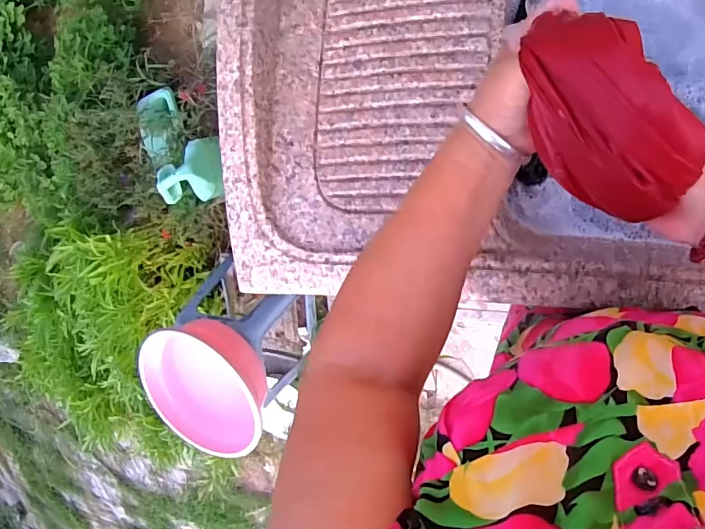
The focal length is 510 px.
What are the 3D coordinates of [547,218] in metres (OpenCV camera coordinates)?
(0.223, -0.057, 0.553)

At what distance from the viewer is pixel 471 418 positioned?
229mm

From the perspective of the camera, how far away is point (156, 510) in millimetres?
2487

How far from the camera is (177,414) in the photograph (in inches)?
44.79

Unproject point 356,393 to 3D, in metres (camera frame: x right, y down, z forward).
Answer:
(0.001, 0.076, 0.298)

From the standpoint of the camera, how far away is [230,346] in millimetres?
1123

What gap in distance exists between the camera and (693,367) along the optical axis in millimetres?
198

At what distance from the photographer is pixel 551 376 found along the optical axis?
22.9 centimetres

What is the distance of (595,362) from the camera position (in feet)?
0.747

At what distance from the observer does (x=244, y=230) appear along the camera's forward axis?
1.928 ft

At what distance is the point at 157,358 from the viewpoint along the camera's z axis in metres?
1.189

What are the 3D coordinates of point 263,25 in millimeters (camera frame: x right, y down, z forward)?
(-122, -268, 528)
